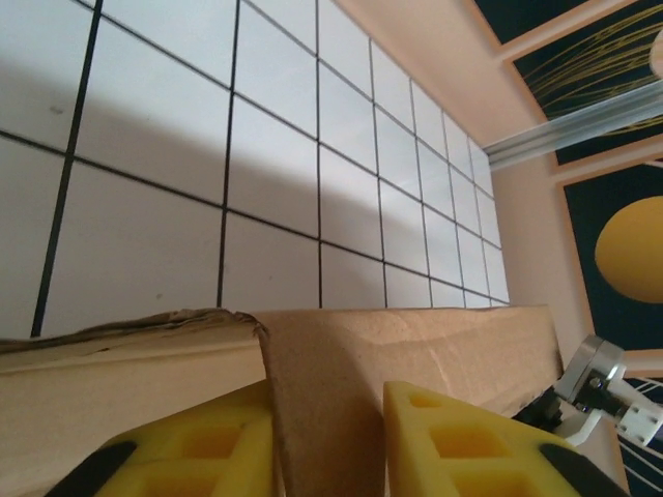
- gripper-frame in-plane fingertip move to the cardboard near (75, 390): 4.7 inches to the left; 2.8 inches down.
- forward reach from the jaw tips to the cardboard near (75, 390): 2.8 inches.
